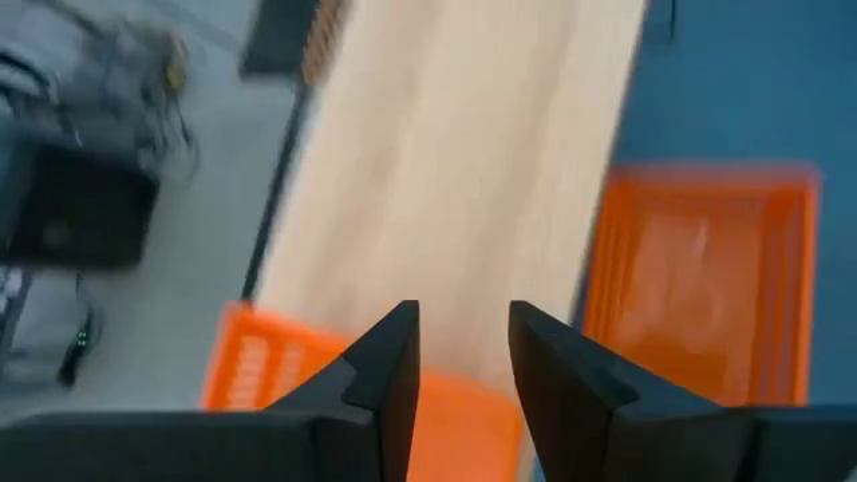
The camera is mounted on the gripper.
Q: Forward gap along the approach axis between gripper tips and the basket seen at (x=700, y=293) in cm? No need to be exact. Leave out the unit.
A: 18
Q: Looking at the image, is the basket seen at (x=700, y=293) situated on the gripper's left or right?
A: right
